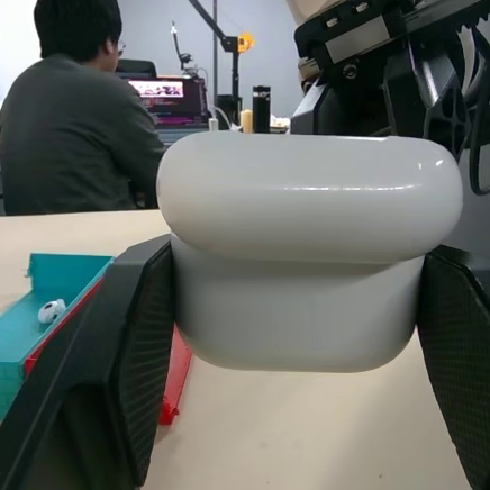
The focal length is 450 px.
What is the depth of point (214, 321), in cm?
8.8
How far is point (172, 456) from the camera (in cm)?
25.3
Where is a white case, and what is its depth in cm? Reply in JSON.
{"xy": [311, 254], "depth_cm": 7.8}
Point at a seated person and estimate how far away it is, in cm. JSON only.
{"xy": [78, 130], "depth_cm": 90.4}
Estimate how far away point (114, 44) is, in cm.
96.7
